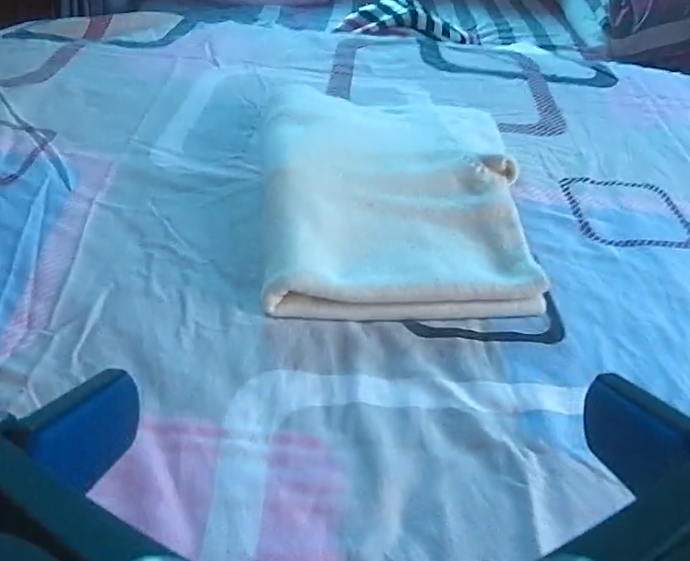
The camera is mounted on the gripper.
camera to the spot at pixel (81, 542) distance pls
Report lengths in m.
0.068 meters
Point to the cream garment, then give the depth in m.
(396, 208), 0.472 meters
